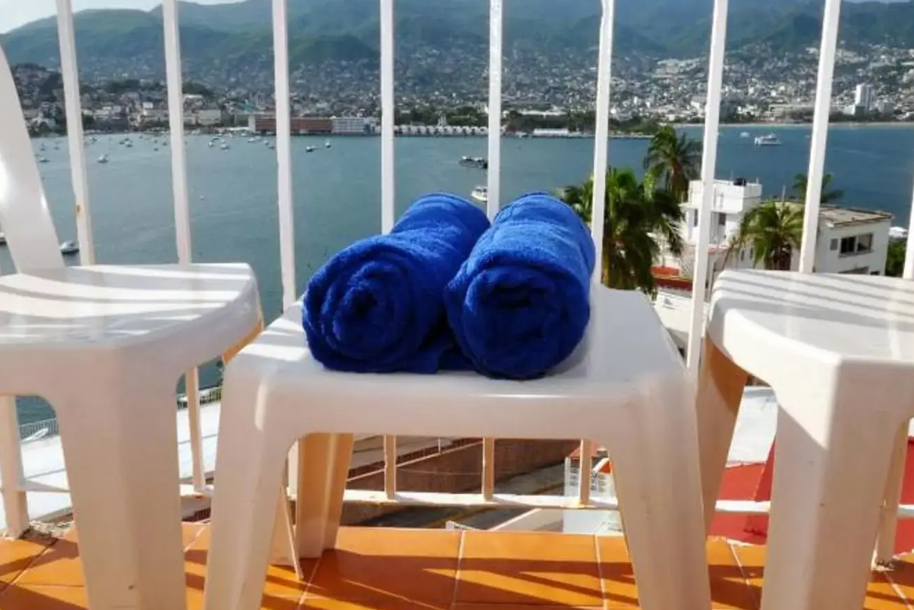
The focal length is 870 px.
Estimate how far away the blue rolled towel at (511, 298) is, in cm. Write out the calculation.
Opposite edges: (524, 194), (524, 380)
Physical size ≈ 20.2 cm
Apparent size = 380 − 194 = 186 px
Depth = focal length × physical size / apparent size = 870 × 20.2 / 186 = 94.5 cm
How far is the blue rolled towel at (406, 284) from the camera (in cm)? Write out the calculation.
Opposite edges: (312, 355), (487, 218)
Physical size ≈ 24.9 cm
Apparent size = √((487 − 312)² + (355 − 218)²) = 222 px
Depth = focal length × physical size / apparent size = 870 × 24.9 / 222 = 97.6 cm
